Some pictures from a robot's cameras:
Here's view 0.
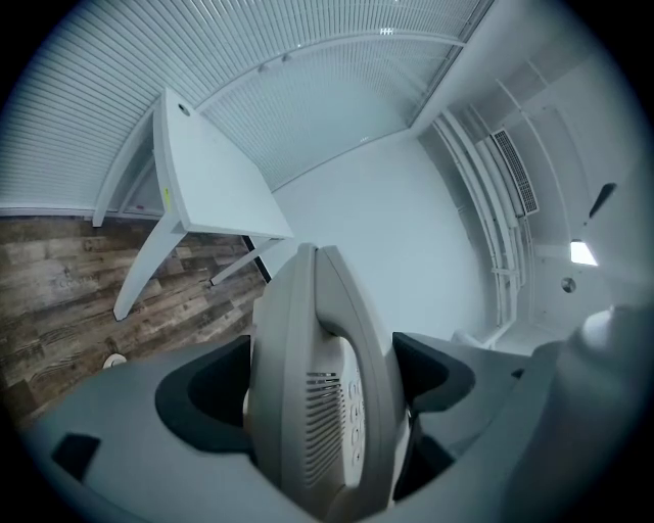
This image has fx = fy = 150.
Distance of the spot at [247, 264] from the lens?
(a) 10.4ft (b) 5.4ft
(b)
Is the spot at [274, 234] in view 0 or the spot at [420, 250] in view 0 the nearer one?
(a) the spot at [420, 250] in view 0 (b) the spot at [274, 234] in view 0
(b)
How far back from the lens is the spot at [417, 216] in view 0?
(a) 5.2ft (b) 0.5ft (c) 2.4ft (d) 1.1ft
(a)
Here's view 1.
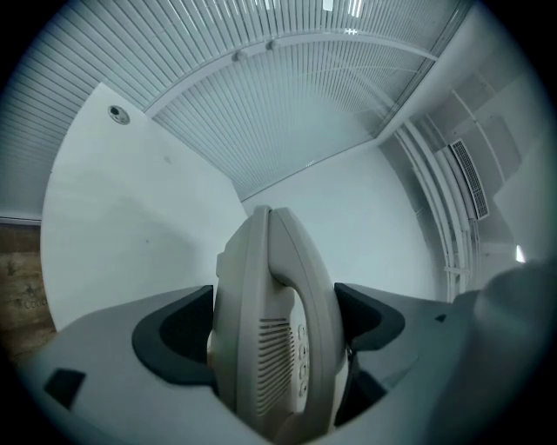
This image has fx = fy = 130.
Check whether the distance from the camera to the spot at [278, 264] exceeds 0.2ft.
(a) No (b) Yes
(b)
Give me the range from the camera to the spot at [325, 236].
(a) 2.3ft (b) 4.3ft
(b)
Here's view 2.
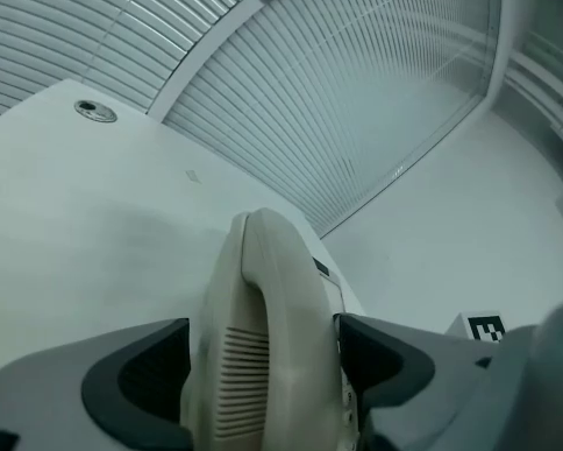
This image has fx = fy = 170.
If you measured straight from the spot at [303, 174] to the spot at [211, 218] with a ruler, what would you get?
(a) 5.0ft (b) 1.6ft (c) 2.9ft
(b)
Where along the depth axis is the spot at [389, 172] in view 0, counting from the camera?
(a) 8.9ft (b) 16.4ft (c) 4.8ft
(c)
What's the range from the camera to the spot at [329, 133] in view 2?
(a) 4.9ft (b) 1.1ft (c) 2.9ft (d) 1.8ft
(d)
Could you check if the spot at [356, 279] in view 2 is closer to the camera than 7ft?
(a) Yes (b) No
(a)
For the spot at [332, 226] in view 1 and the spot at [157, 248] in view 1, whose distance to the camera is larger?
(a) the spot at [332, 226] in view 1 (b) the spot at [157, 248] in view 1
(a)
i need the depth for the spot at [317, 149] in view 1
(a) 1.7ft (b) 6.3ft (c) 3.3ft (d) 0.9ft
(c)
